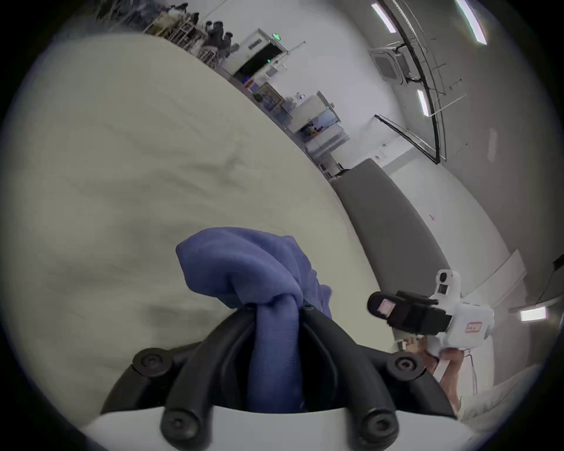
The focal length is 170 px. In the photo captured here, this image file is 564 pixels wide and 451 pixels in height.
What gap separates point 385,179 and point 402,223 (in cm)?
43.9

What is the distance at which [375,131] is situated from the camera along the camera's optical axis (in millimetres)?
6826

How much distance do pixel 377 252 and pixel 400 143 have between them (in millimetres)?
9111

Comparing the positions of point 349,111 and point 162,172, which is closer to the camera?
point 162,172

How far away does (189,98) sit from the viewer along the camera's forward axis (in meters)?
0.318

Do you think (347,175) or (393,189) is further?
(347,175)

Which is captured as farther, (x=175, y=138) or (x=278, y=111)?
(x=278, y=111)

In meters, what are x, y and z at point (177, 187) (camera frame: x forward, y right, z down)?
(0.189, -0.138, -0.052)

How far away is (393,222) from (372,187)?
15.14 inches

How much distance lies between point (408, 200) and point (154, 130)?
1.424 meters

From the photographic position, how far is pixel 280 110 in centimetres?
528.7

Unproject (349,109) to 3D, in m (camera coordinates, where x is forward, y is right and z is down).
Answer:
(5.927, 3.031, -5.299)

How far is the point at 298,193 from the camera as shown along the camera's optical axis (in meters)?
0.572

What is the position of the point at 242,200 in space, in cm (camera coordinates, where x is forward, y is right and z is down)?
(29.4, -7.2, -4.8)

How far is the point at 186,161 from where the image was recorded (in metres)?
0.223

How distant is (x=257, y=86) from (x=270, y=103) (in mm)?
897

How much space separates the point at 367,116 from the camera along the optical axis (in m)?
6.175

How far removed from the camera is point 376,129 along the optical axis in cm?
670.9

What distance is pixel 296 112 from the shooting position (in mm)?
5978

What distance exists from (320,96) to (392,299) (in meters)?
7.789

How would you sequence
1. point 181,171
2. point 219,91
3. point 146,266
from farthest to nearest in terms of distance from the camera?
1. point 219,91
2. point 181,171
3. point 146,266

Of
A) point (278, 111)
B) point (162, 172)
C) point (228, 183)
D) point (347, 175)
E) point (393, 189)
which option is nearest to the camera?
point (162, 172)

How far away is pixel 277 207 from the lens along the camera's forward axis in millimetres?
386
